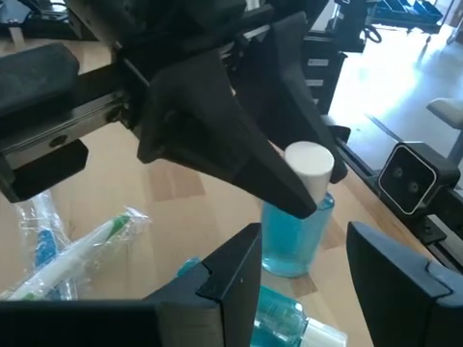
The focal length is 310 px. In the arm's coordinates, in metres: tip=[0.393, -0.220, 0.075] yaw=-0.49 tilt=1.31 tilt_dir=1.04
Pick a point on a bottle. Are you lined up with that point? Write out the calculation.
Bottle: at (297, 226)
Going straight down, the gripper lands at: (280, 324)
Error right in the picture ≈ 0.004 m
Error up in the picture ≈ 0.036 m
Picture right, in the arm's axes = (cos(yaw), sin(yaw)) = (cos(-0.49), sin(-0.49)) = (0.882, -0.471)
Picture up, in the arm's axes = (-sin(yaw), cos(yaw)) = (0.471, 0.882)
Move = error right * picture right + error up * picture up = 0.004 * (0.882, -0.471) + 0.036 * (0.471, 0.882) = (0.020, 0.030) m
New position = tip + move = (0.393, -0.220) + (0.020, 0.030) = (0.413, -0.190) m
Length of the move = sqrt(0.020^2 + 0.030^2) = 0.036 m
Lined up (within 0.02 m)? 0.036 >= 0.02, so no
